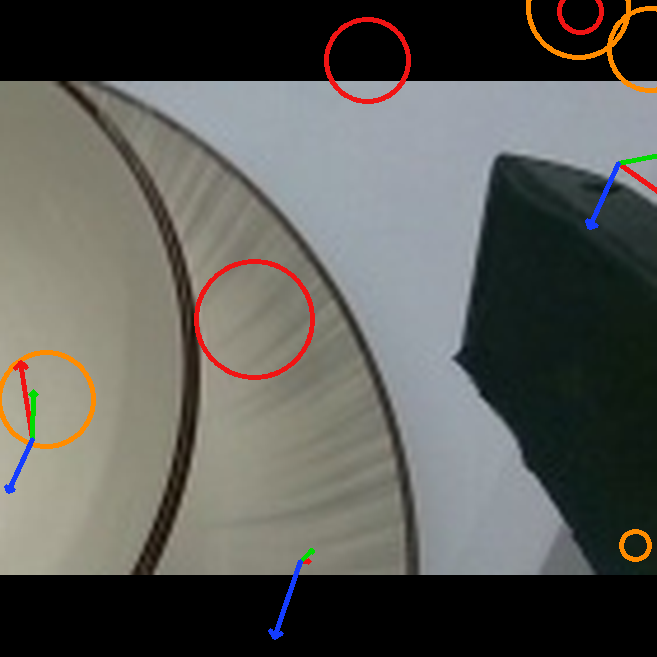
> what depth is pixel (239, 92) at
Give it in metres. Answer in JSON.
{"result_m": 0.230}
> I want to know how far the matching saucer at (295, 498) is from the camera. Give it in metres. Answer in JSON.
{"result_m": 0.175}
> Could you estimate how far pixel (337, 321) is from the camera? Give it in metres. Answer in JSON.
{"result_m": 0.175}
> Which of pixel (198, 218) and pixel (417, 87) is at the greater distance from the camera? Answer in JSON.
{"result": "pixel (417, 87)"}
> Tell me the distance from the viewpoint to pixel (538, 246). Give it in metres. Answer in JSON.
{"result_m": 0.104}
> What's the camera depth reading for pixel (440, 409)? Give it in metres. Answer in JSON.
{"result_m": 0.207}
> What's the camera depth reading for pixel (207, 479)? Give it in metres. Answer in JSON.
{"result_m": 0.183}
